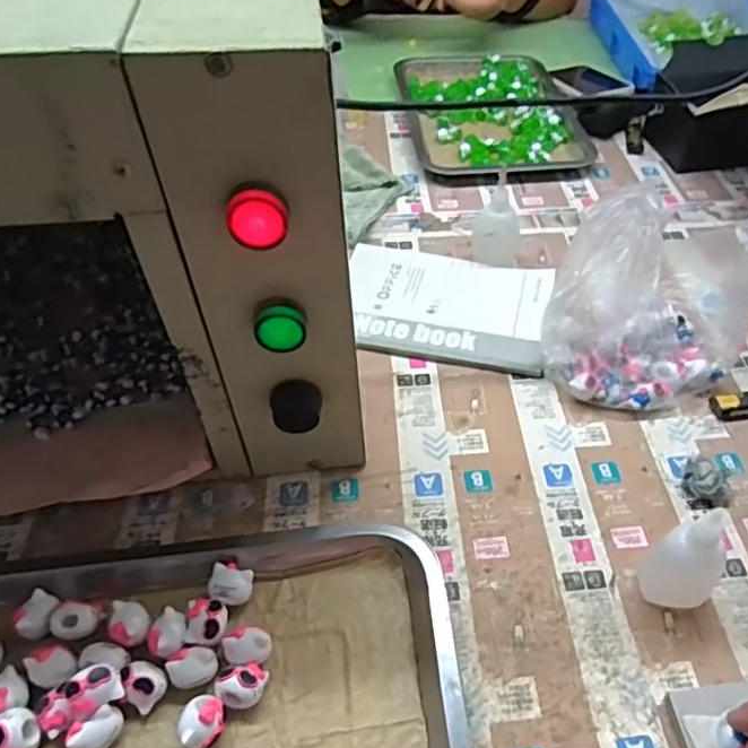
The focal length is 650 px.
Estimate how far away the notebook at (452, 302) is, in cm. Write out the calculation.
Endpoints: (350, 293), (543, 320)
Actual size: about 17.9 cm
Size in pixels = sqrt((543 - 350)^2 + (320 - 293)^2) = 195 px
Depth = focal length * actual size / size in pixels = 650 * 17.9 / 195 = 59.7 cm
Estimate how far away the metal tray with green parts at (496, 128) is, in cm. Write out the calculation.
Endpoints: (395, 67), (594, 161)
Actual size: about 29.1 cm
Size in pixels = sqrt((594 - 395)^2 + (161 - 67)^2) = 220 px
Depth = focal length * actual size / size in pixels = 650 * 29.1 / 220 = 86.0 cm
